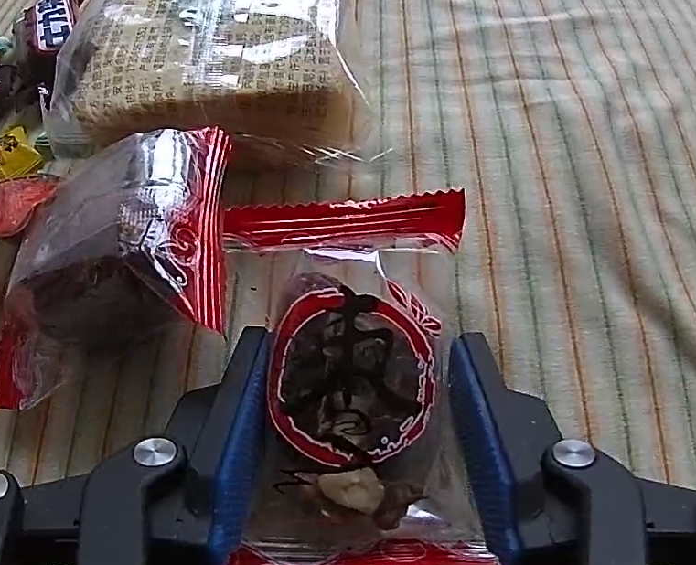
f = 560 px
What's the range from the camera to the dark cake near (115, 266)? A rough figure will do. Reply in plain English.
109 mm or so.
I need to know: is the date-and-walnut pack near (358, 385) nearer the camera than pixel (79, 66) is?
yes
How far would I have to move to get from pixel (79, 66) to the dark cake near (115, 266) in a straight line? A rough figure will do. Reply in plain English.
roughly 72 mm
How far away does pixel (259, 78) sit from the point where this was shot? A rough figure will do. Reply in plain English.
135 mm.
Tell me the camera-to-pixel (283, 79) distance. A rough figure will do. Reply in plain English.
It's roughly 135 mm from the lens.
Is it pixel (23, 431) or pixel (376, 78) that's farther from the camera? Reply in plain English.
Pixel (376, 78) lies farther out.
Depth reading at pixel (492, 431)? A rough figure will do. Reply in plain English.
The depth is 87 mm.
